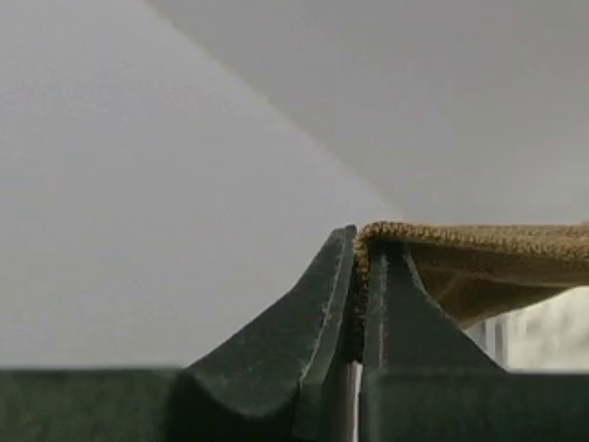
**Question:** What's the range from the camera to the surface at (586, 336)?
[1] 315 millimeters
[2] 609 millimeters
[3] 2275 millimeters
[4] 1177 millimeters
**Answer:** 2

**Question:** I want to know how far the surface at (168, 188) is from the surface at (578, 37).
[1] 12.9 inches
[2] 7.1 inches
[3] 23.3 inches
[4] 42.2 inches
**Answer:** 1

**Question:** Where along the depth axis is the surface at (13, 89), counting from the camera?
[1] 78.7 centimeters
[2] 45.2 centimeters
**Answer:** 2

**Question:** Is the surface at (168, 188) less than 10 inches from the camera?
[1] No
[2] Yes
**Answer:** 1

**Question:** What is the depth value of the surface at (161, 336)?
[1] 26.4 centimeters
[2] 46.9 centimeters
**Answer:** 2

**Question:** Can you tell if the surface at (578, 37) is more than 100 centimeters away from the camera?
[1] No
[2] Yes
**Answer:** 1

